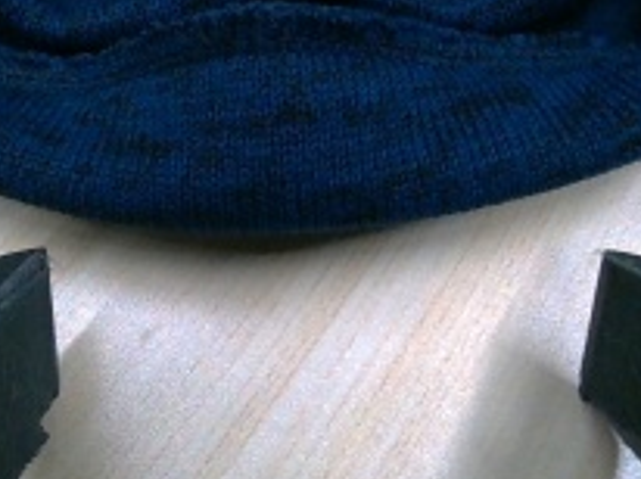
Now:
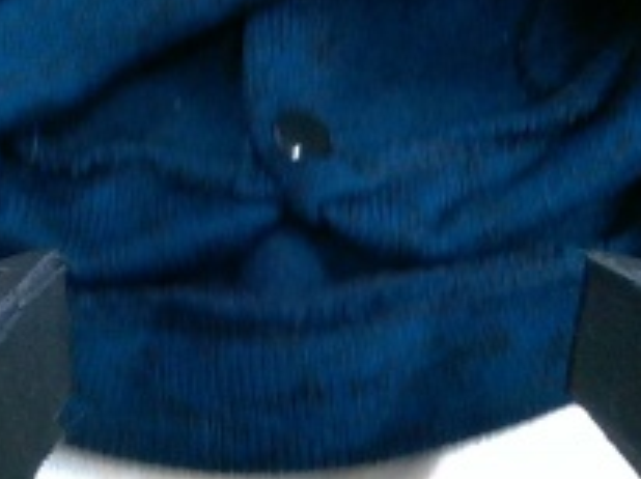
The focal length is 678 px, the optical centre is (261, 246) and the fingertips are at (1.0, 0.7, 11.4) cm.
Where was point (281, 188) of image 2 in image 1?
out of view
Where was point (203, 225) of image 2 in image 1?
out of view
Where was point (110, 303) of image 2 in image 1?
[82, 61]
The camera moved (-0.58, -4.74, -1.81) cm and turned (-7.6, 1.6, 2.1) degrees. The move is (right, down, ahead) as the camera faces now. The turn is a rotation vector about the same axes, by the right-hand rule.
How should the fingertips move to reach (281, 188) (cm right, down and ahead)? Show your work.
Same point in image 1: out of view, so can't triangulate
Depth by eye ≈ 12.3 cm
Right of the camera = (x − centre x) × depth ÷ focal length = (281 − 261) × 12.3 ÷ 678 = 0.4 cm
Down from the camera = (y − centre y) × depth ÷ focal length = (188 − 246) × 12.3 ÷ 678 = -1.1 cm
From the fingertips = (right, down, depth) − fingertips = (0.4, -1.1, 12.3) − (1.0, 0.7, 11.4) = (-0.6, -1.8, 0.9) cm
If I closed now, would that point be between the fingertips? maybe
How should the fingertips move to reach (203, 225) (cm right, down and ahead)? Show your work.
Same point in image 1: out of view, so can't triangulate
Depth by eye ≈ 12.1 cm
Right of the camera = (x − centre x) × depth ÷ focal length = (203 − 261) × 12.1 ÷ 678 = -1.0 cm
Down from the camera = (y − centre y) × depth ÷ focal length = (225 − 246) × 12.1 ÷ 678 = -0.4 cm
From the fingertips = (right, down, depth) − fingertips = (-1.0, -0.4, 12.1) − (1.0, 0.7, 11.4) = (-2.0, -1.1, 0.7) cm
If I closed now, would that point be between the fingertips? maybe
